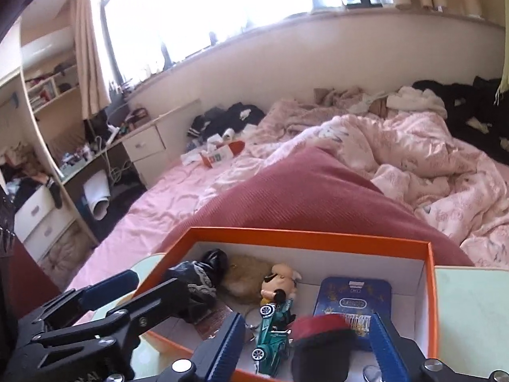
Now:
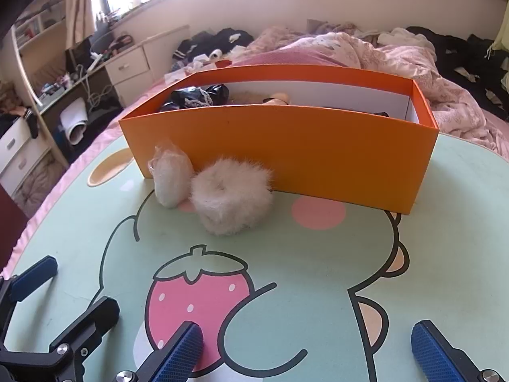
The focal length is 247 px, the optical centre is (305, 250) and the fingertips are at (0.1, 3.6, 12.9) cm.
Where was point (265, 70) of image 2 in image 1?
[265, 235]
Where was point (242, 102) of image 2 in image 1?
[242, 270]
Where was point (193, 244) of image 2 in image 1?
out of view
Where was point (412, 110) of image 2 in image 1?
[424, 284]
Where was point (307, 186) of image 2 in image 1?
out of view
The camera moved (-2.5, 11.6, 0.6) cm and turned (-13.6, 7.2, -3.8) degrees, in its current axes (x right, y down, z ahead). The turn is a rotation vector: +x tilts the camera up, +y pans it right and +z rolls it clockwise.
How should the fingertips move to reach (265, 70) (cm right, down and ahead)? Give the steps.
In image 1: (265, 235)
Lens distortion: too large to triangulate
Estimated depth ≈ 20.3 cm
Right of the camera ≈ -4.2 cm
Down from the camera ≈ -18.5 cm
From the fingertips = (right, down, depth) - fingertips = (-4.2, -18.5, 20.3) - (0.1, 3.6, 12.9) = (-4.3, -22.1, 7.4) cm
Between the fingers? no
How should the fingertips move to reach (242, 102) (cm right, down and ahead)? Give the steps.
In image 1: (242, 270)
Lens distortion: too large to triangulate
Estimated depth ≈ 22.0 cm
Right of the camera ≈ -6.6 cm
Down from the camera ≈ -15.6 cm
From the fingertips = (right, down, depth) - fingertips = (-6.6, -15.6, 22.0) - (0.1, 3.6, 12.9) = (-6.7, -19.2, 9.1) cm
Between the fingers? no
